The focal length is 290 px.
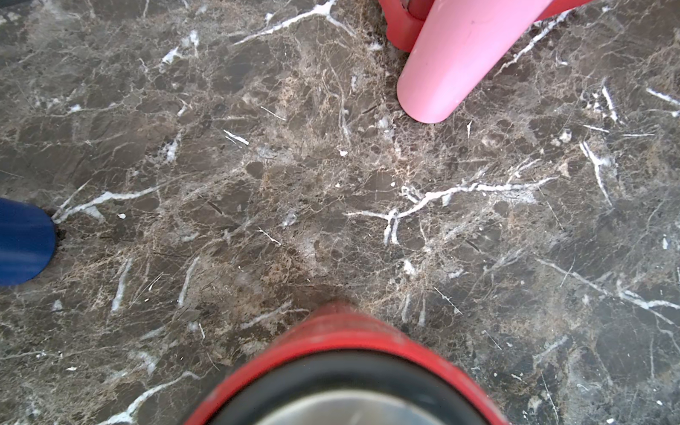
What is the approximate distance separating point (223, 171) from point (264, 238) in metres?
0.071

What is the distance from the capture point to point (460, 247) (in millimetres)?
281

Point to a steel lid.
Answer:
(347, 424)

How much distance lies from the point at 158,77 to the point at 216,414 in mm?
304

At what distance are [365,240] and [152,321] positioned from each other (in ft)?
0.644

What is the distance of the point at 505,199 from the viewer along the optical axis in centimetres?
29.4

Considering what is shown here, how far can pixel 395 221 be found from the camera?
0.279m

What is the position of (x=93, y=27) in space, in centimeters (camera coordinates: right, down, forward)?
(-23.9, -16.8, 28.1)

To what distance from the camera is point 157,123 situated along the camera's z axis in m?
0.272

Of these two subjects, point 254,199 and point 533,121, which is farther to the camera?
point 533,121

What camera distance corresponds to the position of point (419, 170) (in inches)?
11.44

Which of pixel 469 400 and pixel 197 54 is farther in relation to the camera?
pixel 197 54

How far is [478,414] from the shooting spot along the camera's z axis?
72 mm

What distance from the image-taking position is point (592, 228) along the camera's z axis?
299 mm

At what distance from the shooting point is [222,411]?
0.233 ft

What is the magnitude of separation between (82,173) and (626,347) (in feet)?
1.770

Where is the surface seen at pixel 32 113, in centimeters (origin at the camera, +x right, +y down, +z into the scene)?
(-27.9, -8.4, 26.2)

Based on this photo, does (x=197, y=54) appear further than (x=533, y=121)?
No
